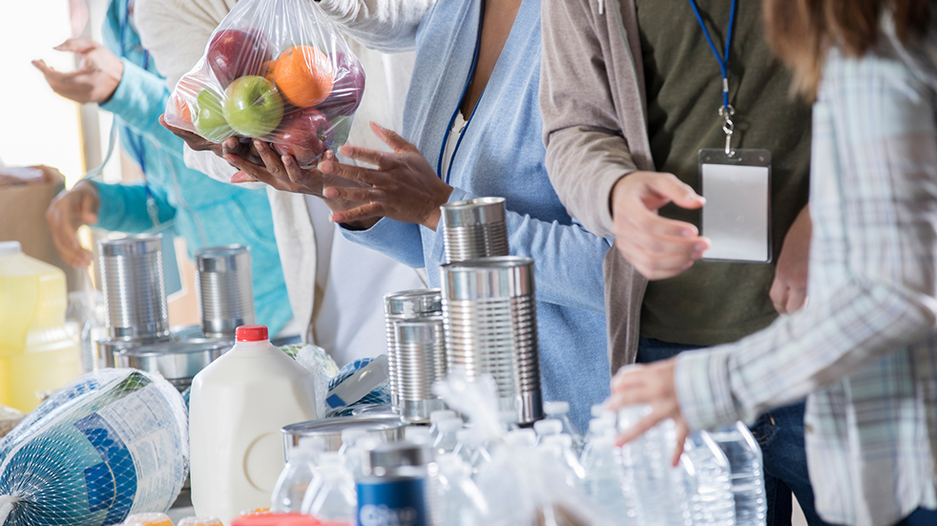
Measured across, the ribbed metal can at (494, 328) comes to 0.1 metres.
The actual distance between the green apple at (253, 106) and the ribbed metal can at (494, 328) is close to 0.5 metres.
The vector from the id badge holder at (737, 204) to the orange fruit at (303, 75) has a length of 0.6 metres.
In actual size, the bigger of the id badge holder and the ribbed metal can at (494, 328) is the ribbed metal can.
